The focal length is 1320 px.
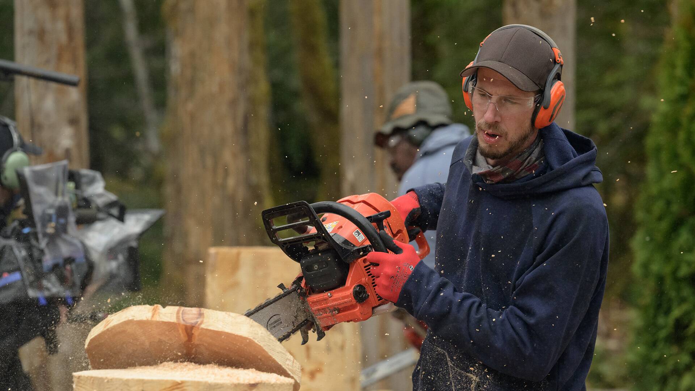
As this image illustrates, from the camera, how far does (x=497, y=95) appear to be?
168 inches

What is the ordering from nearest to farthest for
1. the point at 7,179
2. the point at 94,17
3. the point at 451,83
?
1. the point at 7,179
2. the point at 451,83
3. the point at 94,17

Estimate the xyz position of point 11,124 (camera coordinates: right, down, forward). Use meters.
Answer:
(-1.90, -0.40, 7.47)

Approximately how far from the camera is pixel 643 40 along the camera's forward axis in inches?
705

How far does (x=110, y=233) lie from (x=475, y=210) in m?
4.11

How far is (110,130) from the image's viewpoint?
31.7 metres

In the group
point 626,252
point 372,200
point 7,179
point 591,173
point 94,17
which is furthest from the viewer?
point 94,17

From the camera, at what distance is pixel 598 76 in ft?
62.6

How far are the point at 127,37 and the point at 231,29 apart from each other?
2133cm

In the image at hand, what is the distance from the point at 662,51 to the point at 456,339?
38.4 feet

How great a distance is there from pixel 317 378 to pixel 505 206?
11.3 ft

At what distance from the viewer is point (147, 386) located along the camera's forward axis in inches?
136

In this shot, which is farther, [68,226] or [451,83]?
[451,83]

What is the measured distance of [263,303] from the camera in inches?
189

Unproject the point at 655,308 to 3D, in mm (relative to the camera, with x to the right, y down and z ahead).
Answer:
(2250, 828, 9617)

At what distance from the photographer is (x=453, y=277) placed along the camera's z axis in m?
4.64

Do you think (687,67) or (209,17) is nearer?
(687,67)

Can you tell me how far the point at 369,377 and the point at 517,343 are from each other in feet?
21.9

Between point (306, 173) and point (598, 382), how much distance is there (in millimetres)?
16885

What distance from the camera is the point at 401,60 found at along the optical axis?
12445mm

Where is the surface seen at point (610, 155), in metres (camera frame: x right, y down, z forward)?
(3.56, -0.54, 17.81)

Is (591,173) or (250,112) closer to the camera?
(591,173)

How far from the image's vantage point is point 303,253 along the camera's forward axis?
15.9ft
